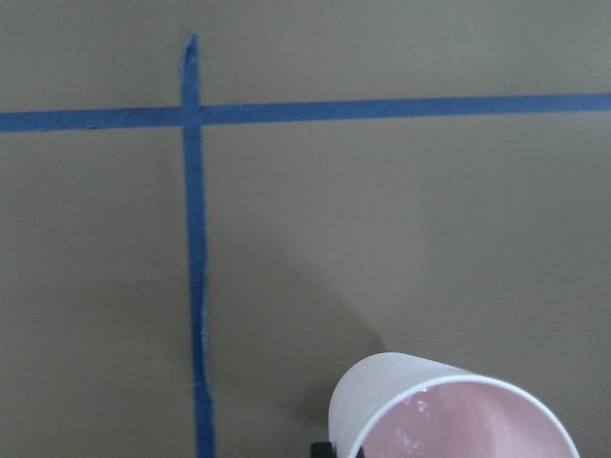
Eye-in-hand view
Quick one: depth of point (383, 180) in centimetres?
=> 24.3 cm
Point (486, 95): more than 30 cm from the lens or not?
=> no
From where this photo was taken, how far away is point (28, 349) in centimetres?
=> 22.0 cm
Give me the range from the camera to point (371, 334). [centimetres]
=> 24.0 cm
